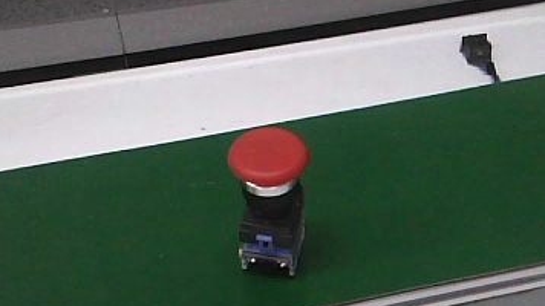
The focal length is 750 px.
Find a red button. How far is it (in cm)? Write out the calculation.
Location: (270, 155)
Opposite edges: (228, 156), (308, 156)
Size in the image = 308 - 228 = 80 px
Physical size ≈ 3.7 cm
Depth = focal length × physical size / size in the image = 750 × 3.7 / 80 = 34.7 cm
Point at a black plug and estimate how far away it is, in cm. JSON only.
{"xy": [476, 48], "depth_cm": 62.1}
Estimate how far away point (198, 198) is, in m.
0.45
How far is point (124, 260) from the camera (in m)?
0.42
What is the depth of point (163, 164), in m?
0.47
